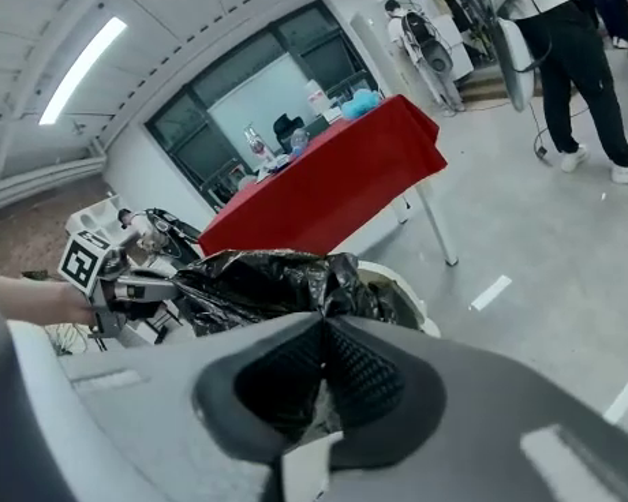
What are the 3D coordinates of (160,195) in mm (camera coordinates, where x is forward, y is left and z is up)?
(2825, 2480, 801)

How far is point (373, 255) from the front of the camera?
1.267 metres

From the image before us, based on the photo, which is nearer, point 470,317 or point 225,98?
point 470,317

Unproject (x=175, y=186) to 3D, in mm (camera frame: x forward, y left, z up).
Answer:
(2817, 2198, 948)

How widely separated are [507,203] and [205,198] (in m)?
3.849

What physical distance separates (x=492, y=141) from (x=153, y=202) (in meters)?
4.401

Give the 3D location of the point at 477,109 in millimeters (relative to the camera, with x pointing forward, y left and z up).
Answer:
(1656, -1918, 1572)

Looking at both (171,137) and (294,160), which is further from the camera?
(171,137)

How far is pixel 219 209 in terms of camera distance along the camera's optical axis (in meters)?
3.411

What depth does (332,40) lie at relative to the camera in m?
2.230

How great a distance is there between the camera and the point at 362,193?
23.80 inches

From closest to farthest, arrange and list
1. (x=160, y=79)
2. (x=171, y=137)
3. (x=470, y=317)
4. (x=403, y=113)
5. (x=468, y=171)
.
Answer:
(x=403, y=113) → (x=470, y=317) → (x=468, y=171) → (x=160, y=79) → (x=171, y=137)

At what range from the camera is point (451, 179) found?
1.254 metres

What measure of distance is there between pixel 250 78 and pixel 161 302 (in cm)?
350.7

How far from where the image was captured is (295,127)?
2085 millimetres

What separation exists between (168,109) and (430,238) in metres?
3.970

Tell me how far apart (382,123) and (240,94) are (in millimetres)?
3161

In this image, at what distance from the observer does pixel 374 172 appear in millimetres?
575

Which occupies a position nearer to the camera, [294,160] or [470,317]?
[294,160]

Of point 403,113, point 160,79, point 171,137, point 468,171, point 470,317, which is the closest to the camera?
point 403,113

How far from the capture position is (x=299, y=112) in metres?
2.782

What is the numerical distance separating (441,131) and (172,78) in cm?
364.4

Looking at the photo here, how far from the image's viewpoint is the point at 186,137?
2.747m
